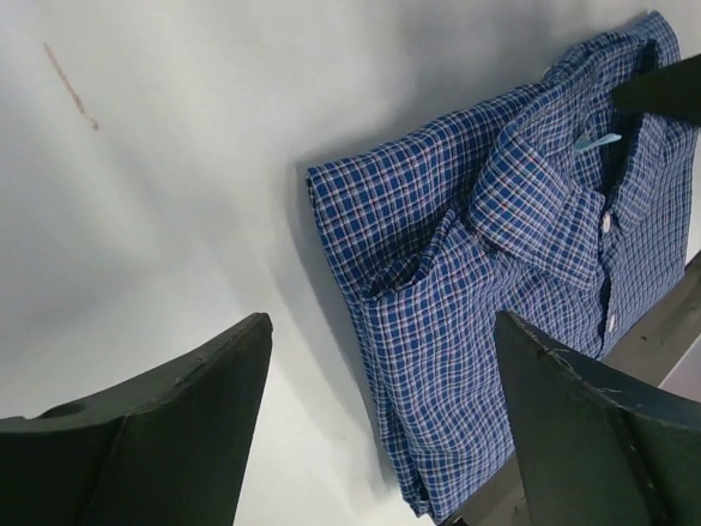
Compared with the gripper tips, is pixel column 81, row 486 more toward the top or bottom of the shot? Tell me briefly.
Pixel column 81, row 486 is nearer the bottom of the shot than the gripper tips.
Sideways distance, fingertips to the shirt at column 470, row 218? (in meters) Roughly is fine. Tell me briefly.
0.04 meters right or so.
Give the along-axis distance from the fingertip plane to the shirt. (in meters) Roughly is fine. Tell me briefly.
About 0.07 meters, forward only.
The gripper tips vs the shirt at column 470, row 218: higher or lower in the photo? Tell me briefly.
The gripper tips are lower in the photo.
